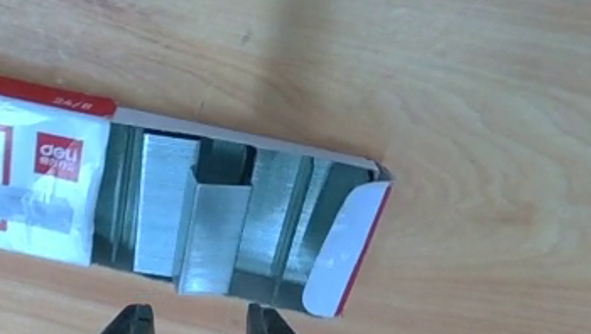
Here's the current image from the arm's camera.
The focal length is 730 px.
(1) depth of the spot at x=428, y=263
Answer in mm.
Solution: 179
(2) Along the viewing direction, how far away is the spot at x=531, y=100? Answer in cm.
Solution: 16.1
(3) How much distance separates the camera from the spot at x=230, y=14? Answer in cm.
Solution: 15.2
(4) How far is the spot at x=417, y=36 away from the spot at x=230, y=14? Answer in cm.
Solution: 3.8
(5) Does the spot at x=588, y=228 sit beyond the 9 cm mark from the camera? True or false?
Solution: True
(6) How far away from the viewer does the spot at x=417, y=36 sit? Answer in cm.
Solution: 15.5
